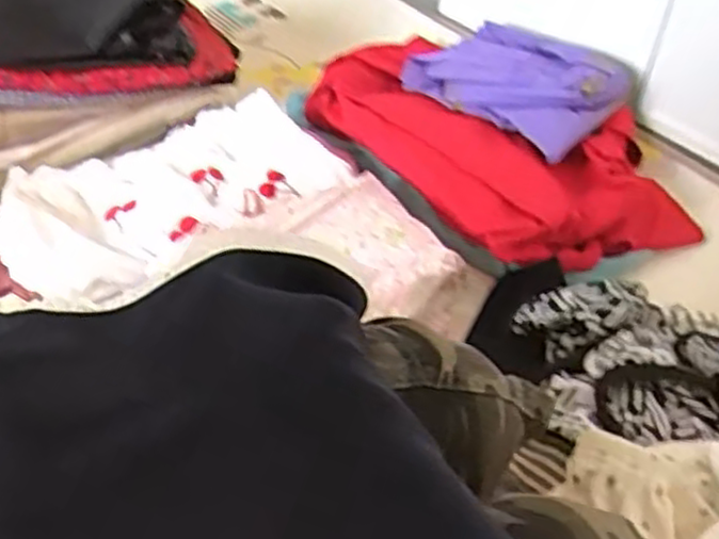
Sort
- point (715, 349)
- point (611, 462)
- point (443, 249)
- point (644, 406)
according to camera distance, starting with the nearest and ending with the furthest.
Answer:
point (611, 462), point (644, 406), point (715, 349), point (443, 249)

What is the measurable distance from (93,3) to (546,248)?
0.697m

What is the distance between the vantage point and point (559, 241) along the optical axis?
0.918 metres

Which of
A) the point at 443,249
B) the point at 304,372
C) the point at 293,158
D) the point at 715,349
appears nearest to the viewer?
the point at 304,372

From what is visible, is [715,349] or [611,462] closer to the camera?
[611,462]

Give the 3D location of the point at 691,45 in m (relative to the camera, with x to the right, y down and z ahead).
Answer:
(0.408, -0.275, 0.964)

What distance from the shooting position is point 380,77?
120.6 cm

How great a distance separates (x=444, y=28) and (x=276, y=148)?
1.686 ft

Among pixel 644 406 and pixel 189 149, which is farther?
pixel 189 149

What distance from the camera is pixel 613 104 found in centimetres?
97.5

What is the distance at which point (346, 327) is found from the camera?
402 mm

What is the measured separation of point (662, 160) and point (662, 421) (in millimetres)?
545

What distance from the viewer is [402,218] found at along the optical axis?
94.8 cm

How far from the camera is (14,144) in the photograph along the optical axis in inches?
40.52

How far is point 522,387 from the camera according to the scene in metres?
0.472

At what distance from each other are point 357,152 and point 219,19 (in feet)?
2.092

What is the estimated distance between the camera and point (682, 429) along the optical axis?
0.643 meters

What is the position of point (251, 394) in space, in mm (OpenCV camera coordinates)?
(-52, 61, 383)

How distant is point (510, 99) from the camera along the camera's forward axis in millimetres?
1045

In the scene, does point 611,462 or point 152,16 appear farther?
point 152,16

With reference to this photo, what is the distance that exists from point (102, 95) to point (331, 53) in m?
0.384

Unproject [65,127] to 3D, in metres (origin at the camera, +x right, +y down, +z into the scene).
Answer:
(-0.390, -0.189, 1.048)

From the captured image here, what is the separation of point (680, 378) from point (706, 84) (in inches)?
21.05
